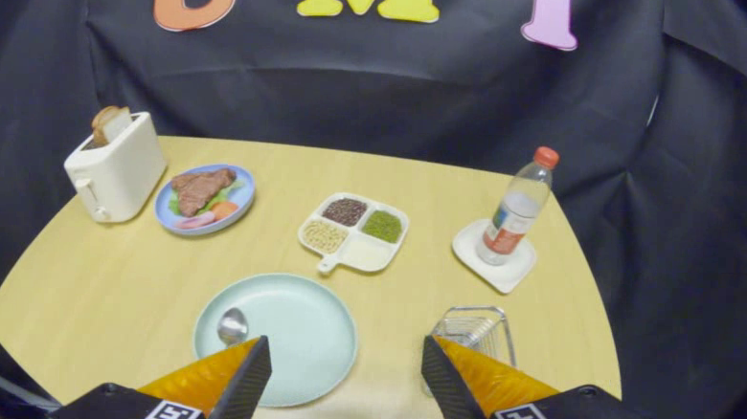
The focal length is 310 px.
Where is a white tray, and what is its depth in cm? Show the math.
Location: (365, 252)
Endpoints: (303, 222), (398, 252)
Size in pixels = √((398 - 303)² + (252 - 222)²) = 100 px
True size ≈ 16.2 cm
Distance = focal length · true size / size in pixels = 310 · 16.2 / 100 = 50.2 cm
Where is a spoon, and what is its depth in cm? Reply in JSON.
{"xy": [232, 326], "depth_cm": 34.1}
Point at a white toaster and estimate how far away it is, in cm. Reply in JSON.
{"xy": [116, 170], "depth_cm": 39.5}
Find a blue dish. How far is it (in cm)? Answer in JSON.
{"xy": [240, 194], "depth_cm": 54.3}
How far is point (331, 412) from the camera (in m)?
0.270
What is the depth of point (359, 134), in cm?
78.9
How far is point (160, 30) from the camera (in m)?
0.560
